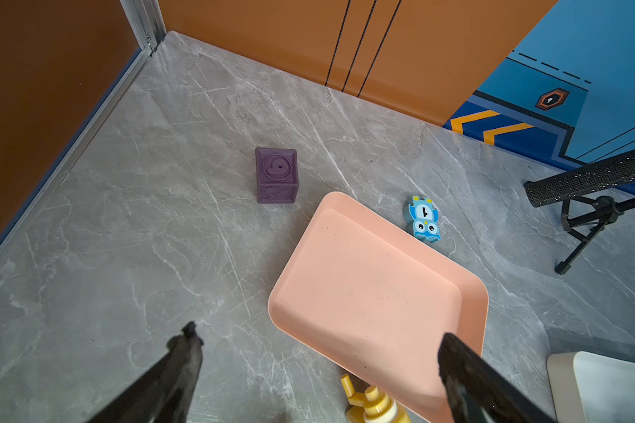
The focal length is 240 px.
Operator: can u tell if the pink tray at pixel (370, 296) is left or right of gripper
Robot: The pink tray at pixel (370, 296)? right.
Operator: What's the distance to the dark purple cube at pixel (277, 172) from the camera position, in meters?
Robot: Somewhere near 0.323 m.
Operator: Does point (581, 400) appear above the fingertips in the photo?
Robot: No.
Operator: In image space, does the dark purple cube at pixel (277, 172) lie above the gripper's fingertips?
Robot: Yes.
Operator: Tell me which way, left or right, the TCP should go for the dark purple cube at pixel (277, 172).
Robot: I'd say left.
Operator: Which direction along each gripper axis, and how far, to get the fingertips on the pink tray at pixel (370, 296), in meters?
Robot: It's 0.066 m right, 0.169 m down and 0.191 m forward.
